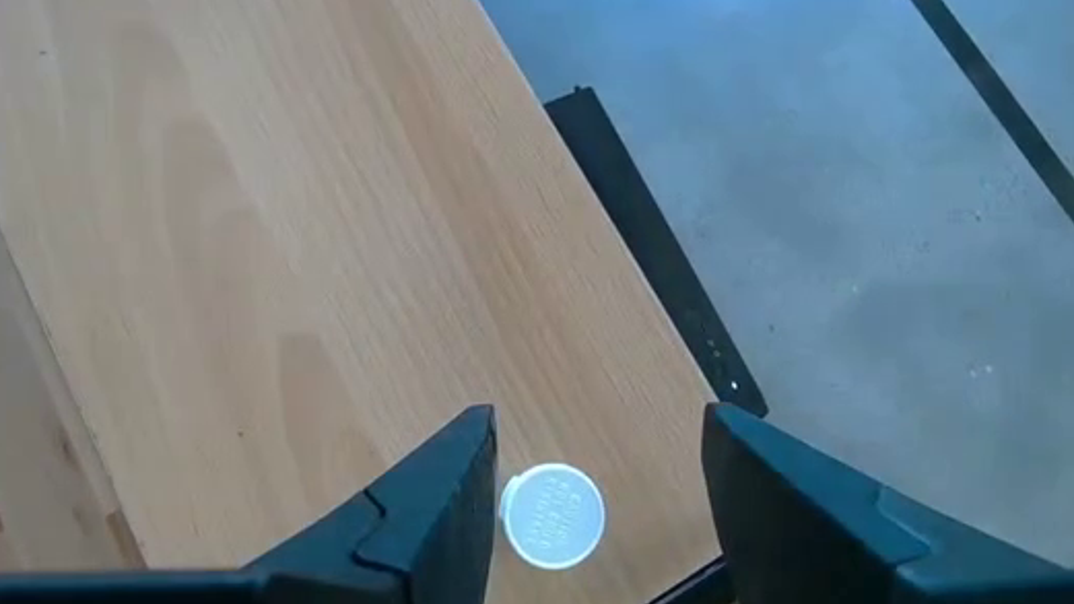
**How much is the width of the white cap @ (x=549, y=508)? Report lengths in centimeters.**
My estimate is 2.6 centimetres.

**From where this photo was taken, how far away is the white cap @ (x=549, y=508)? Report lengths in centimeters.**
It's 17.1 centimetres away.

